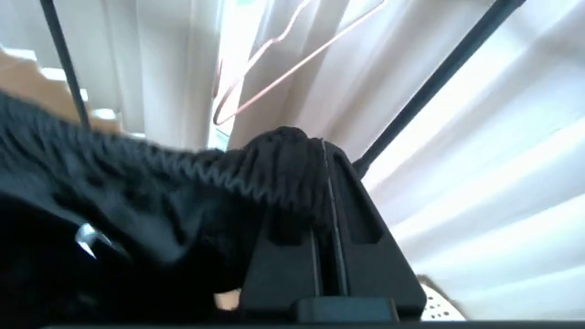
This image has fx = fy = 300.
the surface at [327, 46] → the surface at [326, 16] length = 6.5 cm
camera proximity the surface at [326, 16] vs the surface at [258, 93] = the surface at [326, 16]
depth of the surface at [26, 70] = 123.2 cm
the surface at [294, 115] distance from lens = 81.8 cm
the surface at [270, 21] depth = 62.9 cm
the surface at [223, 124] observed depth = 97.5 cm
